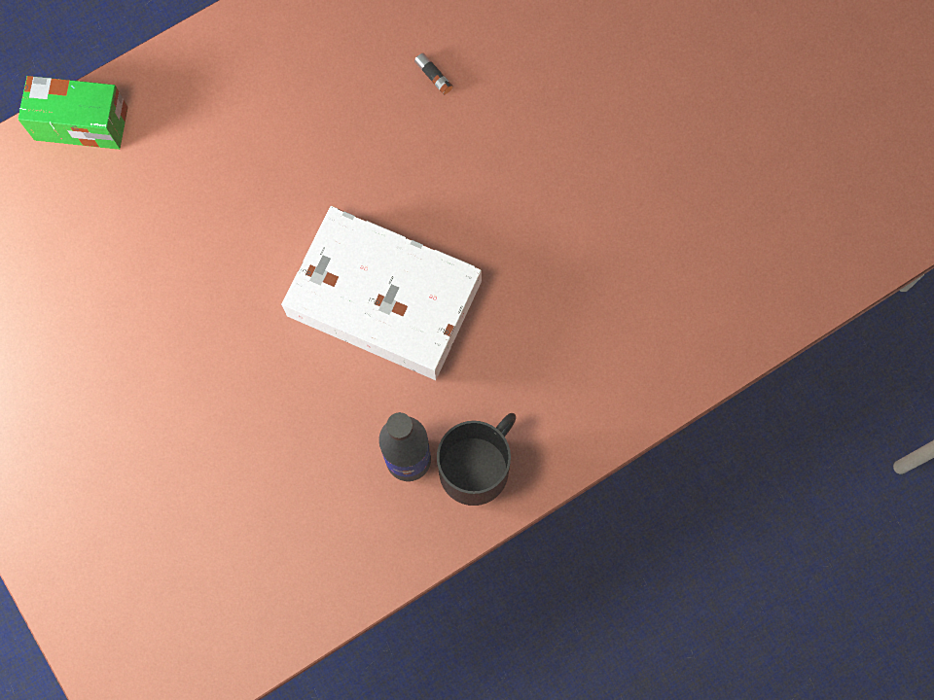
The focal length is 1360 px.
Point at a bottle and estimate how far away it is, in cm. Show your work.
Position in the image: (405, 447)
Opposite edges: (382, 454), (427, 439)
Apparent span = sqrt((427 - 382)^2 + (454 - 439)^2) = 47 px
Physical span ≈ 5.8 cm
Distance = focal length * physical span / apparent span = 1360 * 5.8 / 47 = 167.8 cm
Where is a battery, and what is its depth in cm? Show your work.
Position in the image: (433, 73)
Opposite edges: (417, 55), (449, 91)
Apparent span = sqrt((449 - 417)^2 + (91 - 55)^2) = 48 px
Physical span ≈ 7.0 cm
Distance = focal length * physical span / apparent span = 1360 * 7.0 / 48 = 198.3 cm
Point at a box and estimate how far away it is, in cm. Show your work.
Position in the image: (73, 112)
Opposite edges: (21, 107), (125, 118)
Apparent span = sqrt((125 - 21)^2 + (118 - 107)^2) = 105 px
Physical span ≈ 13.8 cm
Distance = focal length * physical span / apparent span = 1360 * 13.8 / 105 = 178.7 cm
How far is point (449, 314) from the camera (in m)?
1.789
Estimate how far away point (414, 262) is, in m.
1.807
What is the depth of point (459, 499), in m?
1.753
